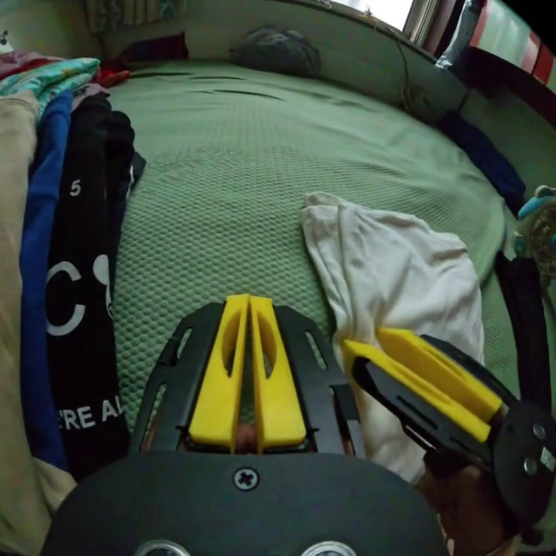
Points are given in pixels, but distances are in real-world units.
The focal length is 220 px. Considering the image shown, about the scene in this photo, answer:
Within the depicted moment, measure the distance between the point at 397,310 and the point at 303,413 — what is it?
17.7cm

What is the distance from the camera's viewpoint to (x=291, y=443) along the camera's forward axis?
57 mm

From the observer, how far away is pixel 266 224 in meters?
0.23

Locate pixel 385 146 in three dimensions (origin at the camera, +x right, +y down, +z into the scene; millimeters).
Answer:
(267, -328, 473)

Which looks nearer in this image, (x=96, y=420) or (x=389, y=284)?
(x=96, y=420)

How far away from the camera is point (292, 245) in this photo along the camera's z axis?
8.97 inches

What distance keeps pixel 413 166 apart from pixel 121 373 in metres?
0.64

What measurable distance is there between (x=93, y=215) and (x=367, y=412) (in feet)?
0.84

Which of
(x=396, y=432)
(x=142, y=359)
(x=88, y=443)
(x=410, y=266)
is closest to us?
(x=88, y=443)

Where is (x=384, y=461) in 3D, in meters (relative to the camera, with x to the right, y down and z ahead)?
(0.105, 0.160, 0.147)

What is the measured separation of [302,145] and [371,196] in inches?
5.63

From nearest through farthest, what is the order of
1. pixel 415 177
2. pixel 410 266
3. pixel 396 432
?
1. pixel 396 432
2. pixel 410 266
3. pixel 415 177

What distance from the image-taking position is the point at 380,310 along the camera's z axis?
0.626 ft

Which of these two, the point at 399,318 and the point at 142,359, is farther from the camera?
the point at 399,318

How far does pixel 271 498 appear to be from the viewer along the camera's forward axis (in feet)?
0.12

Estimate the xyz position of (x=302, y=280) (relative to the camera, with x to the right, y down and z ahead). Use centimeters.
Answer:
(2.2, 0.2, 20.7)

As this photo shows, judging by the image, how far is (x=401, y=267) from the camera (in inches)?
9.10

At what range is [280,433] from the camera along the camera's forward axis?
5.8cm

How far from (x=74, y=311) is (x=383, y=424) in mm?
251

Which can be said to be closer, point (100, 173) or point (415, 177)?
point (100, 173)

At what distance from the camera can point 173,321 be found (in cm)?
15.8

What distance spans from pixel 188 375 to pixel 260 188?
23.3cm

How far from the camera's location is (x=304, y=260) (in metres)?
0.22
